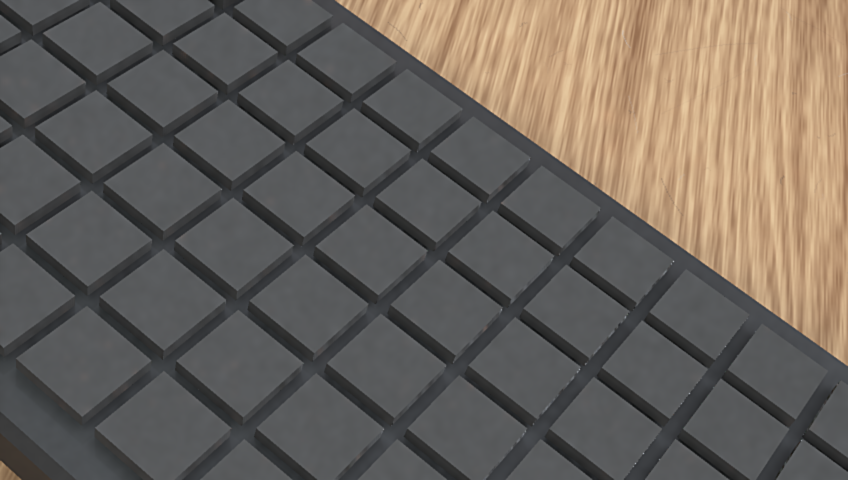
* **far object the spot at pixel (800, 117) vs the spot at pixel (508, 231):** The spot at pixel (800, 117)
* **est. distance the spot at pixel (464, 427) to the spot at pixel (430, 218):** 4.8cm
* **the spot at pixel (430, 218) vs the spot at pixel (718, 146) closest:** The spot at pixel (430, 218)
